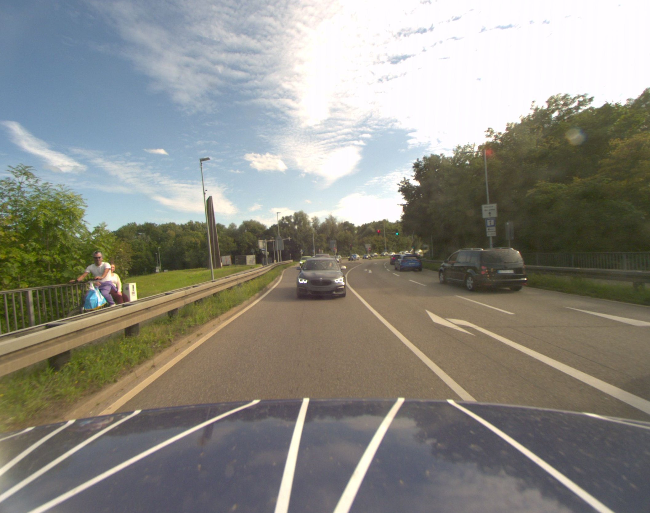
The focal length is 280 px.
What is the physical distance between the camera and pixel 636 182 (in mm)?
13135

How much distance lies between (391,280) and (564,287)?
773 cm

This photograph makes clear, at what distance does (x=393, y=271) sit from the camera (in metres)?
24.9

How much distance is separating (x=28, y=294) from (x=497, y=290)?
13097mm

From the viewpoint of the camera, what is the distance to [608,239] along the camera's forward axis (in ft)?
54.2

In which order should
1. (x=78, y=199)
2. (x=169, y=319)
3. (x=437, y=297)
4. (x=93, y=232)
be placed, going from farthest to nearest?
(x=437, y=297) → (x=93, y=232) → (x=78, y=199) → (x=169, y=319)

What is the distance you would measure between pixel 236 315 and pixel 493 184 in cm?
2166

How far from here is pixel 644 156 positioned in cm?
1325

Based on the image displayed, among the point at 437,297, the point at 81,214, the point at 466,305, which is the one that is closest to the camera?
the point at 81,214

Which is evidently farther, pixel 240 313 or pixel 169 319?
pixel 240 313

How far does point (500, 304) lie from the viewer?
8.79 m

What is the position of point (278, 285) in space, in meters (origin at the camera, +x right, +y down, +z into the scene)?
(-2.59, 1.59, 15.10)

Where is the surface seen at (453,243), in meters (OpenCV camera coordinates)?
(15.52, -1.53, 35.11)

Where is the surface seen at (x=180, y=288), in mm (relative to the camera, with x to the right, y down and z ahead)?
(-10720, 2386, 20167)

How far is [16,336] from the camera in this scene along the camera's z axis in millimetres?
5286

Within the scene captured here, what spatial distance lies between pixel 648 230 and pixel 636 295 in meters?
7.52

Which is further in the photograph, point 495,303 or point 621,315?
point 495,303

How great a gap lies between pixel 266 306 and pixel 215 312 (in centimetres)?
234

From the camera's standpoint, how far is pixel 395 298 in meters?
10.4

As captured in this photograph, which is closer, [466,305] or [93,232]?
[93,232]

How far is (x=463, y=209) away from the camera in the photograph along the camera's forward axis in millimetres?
24489

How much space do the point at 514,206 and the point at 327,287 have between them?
17597 millimetres

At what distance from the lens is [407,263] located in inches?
896
